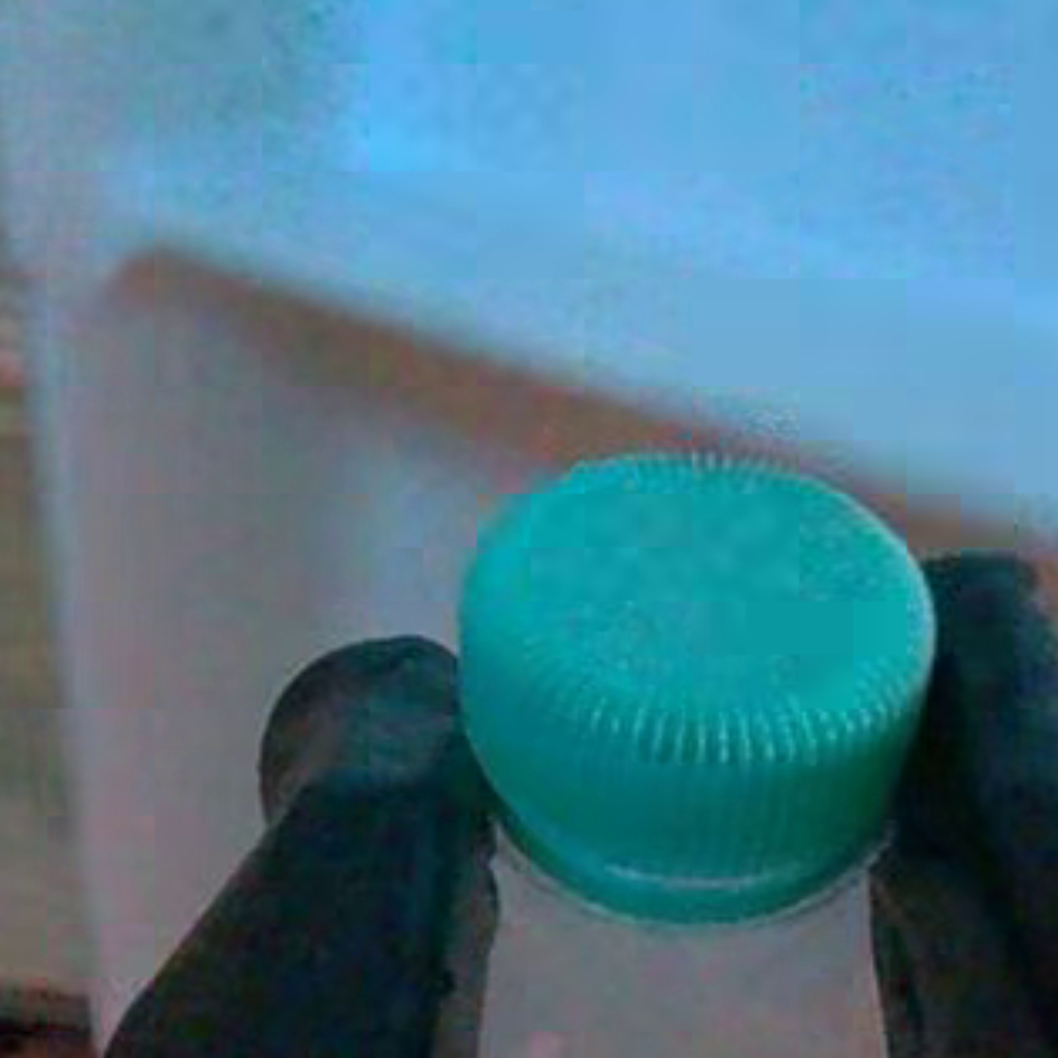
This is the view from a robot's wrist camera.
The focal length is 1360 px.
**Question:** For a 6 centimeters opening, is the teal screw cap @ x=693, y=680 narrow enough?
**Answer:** yes

